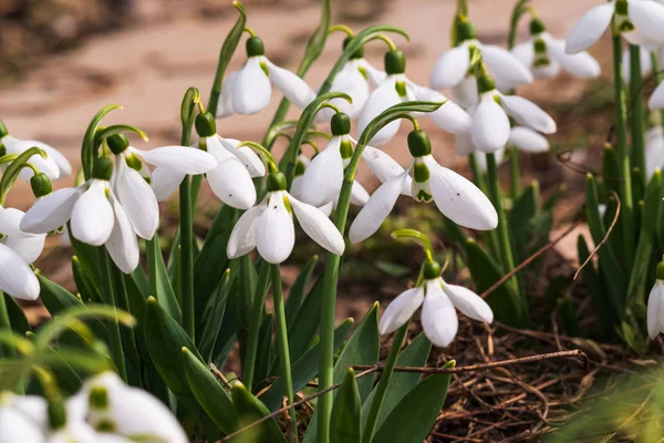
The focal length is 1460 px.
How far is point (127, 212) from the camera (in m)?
0.39
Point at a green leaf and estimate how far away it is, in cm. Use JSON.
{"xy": [209, 393], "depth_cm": 42.3}
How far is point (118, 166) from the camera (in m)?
0.40
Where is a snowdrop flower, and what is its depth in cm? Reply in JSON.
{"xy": [426, 192], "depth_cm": 40.5}
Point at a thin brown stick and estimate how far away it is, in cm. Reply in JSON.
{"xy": [530, 259], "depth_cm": 54.4}
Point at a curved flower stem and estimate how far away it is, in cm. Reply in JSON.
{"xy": [624, 156], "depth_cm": 54.4}
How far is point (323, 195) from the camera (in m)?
0.41
